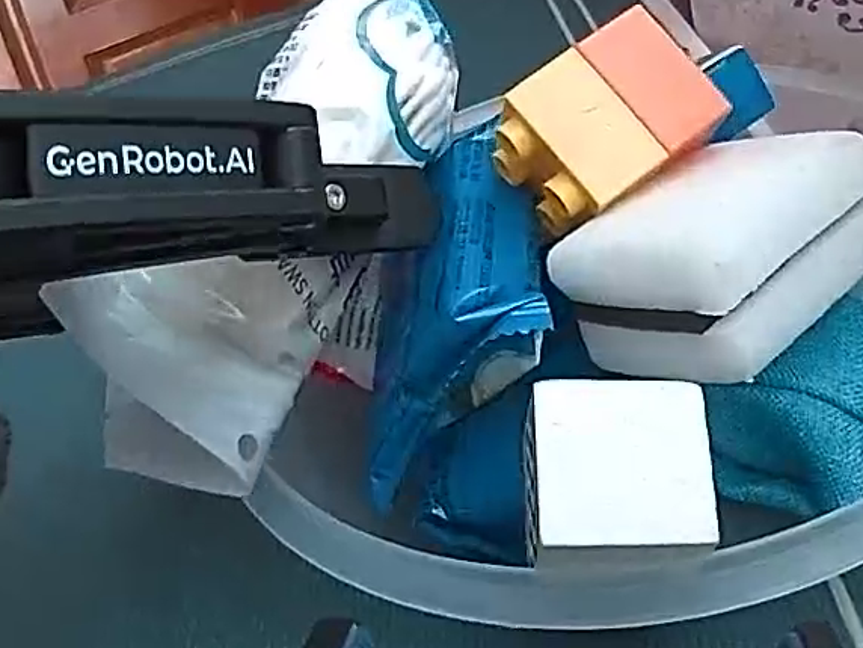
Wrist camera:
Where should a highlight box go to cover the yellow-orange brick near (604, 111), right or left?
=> right
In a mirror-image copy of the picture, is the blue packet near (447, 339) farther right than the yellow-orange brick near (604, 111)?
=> yes
